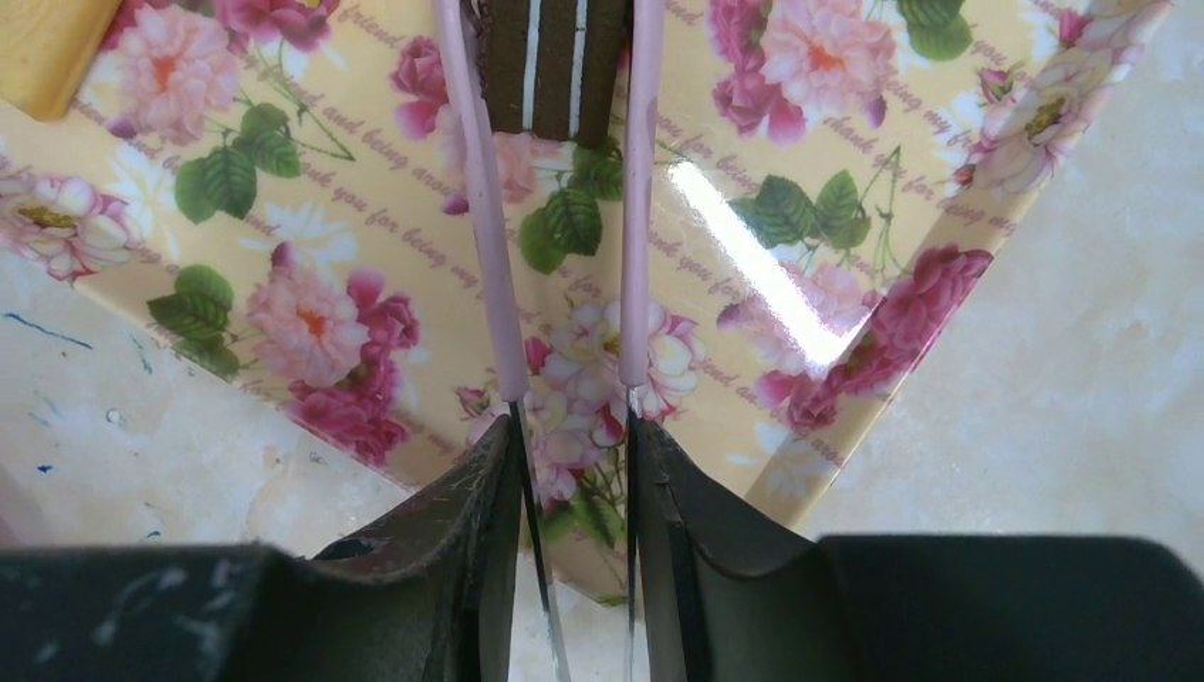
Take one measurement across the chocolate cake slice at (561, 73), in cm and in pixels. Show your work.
Physical size ≈ 3.1 cm
Opposite edges: (482, 73), (615, 73)
Size in the image = 615 − 482 = 133 px
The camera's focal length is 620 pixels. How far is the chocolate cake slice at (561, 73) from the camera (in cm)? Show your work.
Distance from the camera = focal length × physical size ÷ size in the image = 620 × 3.1 ÷ 133 = 14.5 cm
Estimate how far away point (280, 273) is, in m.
0.157
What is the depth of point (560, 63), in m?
0.141
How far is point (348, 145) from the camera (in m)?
0.151
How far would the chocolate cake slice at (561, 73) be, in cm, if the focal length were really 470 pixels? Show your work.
Distance from the camera = focal length × physical size ÷ size in the image = 470 × 3.1 ÷ 133 = 11.0 cm
